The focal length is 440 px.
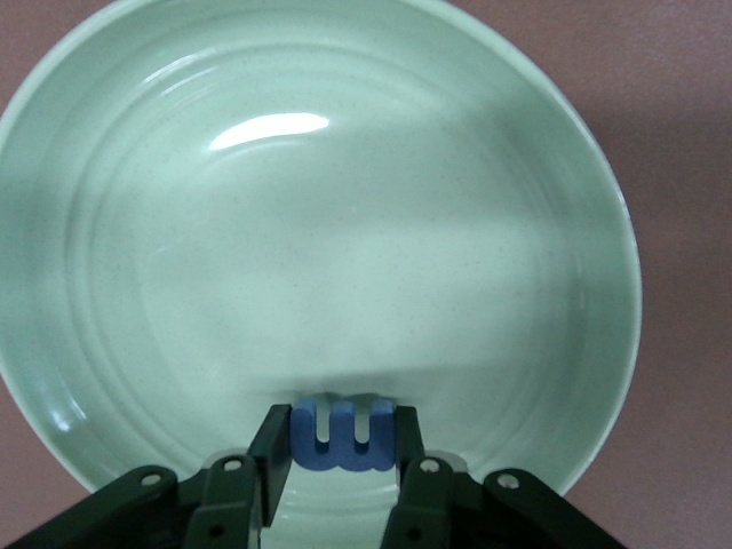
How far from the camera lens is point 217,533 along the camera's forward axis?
0.279 feet

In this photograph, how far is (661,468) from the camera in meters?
0.167

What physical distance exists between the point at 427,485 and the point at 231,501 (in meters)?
0.046

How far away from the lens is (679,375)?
154 millimetres

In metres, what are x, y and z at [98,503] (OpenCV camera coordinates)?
(-0.061, 0.051, 0.099)

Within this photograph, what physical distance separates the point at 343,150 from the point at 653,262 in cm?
10.5

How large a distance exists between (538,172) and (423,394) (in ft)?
0.279

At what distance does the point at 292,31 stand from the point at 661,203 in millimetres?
120

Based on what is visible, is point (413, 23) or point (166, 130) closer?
point (413, 23)

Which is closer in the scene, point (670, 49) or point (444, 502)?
point (444, 502)

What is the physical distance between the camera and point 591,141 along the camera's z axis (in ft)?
0.341

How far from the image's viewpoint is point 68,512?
9.7 cm

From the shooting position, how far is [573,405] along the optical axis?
139mm

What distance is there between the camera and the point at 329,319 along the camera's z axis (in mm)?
154

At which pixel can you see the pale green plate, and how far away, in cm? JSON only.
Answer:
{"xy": [344, 229], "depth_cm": 14.3}

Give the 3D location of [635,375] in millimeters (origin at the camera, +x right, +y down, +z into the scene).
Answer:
(94, 34, 156)

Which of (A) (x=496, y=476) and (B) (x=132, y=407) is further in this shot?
(B) (x=132, y=407)

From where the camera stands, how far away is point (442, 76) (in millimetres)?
117
